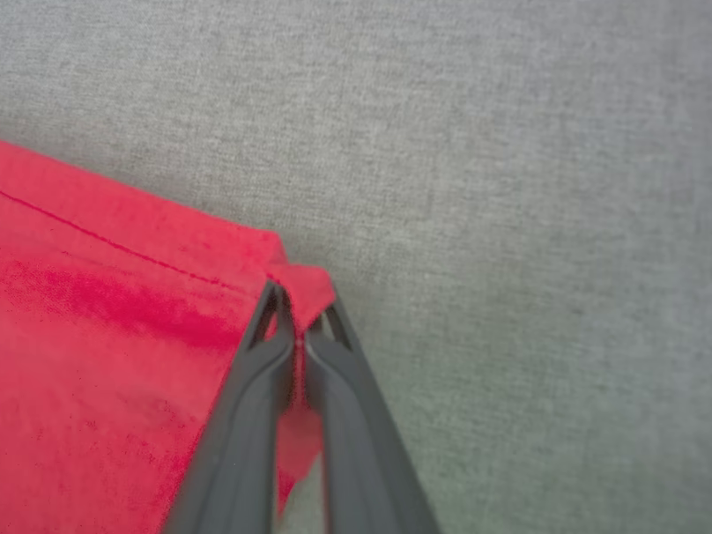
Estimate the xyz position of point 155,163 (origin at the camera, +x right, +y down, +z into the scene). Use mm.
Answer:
(-73, -38, 147)

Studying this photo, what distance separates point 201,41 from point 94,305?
0.350 ft

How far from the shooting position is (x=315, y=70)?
0.15 m

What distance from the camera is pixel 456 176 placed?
0.14 metres

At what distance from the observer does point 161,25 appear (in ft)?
0.53

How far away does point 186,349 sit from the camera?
132 mm

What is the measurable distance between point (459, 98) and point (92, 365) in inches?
5.97

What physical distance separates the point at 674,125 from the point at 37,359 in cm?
22.2

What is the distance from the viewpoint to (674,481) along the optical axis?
0.12 metres

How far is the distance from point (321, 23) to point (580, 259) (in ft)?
0.39

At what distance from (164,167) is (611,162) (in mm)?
145

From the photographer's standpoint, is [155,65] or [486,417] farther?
[155,65]

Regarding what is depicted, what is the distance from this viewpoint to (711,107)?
142mm

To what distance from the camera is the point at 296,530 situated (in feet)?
0.41

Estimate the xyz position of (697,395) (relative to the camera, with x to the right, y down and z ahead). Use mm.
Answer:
(93, 35, 128)

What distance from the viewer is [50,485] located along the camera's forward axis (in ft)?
0.44

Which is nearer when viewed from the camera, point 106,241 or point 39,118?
point 106,241

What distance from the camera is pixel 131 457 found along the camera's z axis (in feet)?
0.43

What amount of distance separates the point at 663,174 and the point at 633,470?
85mm

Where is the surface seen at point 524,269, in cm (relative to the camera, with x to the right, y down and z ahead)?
(4.9, 0.1, 13.5)
